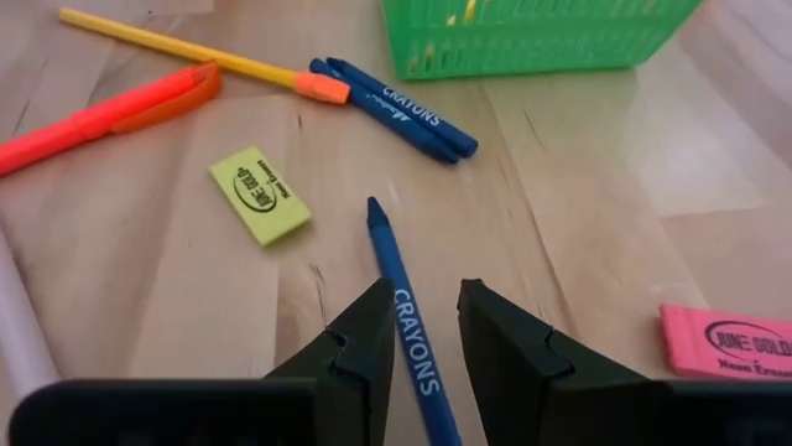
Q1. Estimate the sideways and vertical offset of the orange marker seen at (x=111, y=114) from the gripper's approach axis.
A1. left 12.8 cm, then up 4.1 cm

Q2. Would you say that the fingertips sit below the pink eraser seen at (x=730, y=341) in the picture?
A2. no

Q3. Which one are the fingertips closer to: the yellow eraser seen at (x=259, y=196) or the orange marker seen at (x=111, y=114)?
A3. yellow eraser

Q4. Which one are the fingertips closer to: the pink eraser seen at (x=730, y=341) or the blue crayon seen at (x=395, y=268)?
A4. blue crayon

